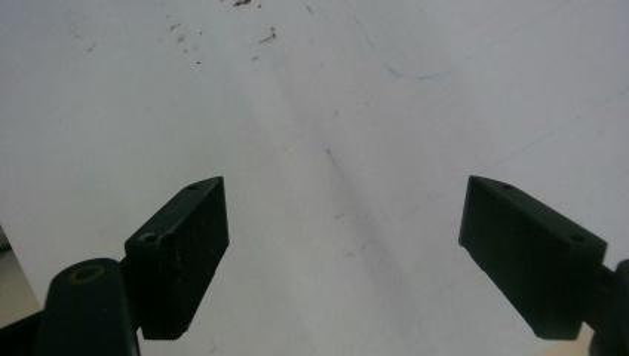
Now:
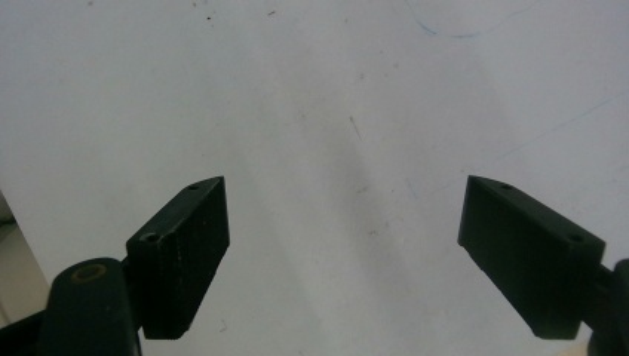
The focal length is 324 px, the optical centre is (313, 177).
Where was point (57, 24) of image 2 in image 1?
[58, 68]
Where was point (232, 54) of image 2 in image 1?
[219, 94]
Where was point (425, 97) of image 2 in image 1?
[393, 131]
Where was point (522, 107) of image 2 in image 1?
[480, 139]
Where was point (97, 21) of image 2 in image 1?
[95, 65]
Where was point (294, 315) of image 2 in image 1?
[279, 334]
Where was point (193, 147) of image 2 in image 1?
[184, 179]
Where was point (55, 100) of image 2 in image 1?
[55, 137]
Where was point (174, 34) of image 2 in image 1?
[166, 77]
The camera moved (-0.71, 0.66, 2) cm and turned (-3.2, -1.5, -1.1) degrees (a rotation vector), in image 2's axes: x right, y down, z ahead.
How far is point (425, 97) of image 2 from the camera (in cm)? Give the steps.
Match in image 1: (393, 131)
Lens distortion: small
Corrected for the turn = (393, 131) rotated by (3.2, 1.5, 1.1) degrees = (404, 114)
Parallax in x = 404 - 425 = -21 px
Pixels from centre = 404 - 313 = 91 px
Depth = (focal length * move right - pixels from centre * move ahead) / parallax = (324 * (-0.71) - 91 * 2) / (-21) = (-230.04 - 182) / (-21) = -412.04 / (-21) = 19.6 cm
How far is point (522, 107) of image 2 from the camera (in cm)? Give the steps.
Match in image 1: (480, 139)
Lens distortion: small
Corrected for the turn = (480, 139) rotated by (3.2, 1.5, 1.1) degrees = (493, 123)
Parallax in x = 493 - 522 = -29 px
Pixels from centre = 493 - 313 = 180 px
Depth = (focal length * move right - pixels from centre * move ahead) / parallax = (324 * (-0.71) - 180 * 2) / (-29) = (-230.04 - 360) / (-29) = -590.04 / (-29) = 20.3 cm
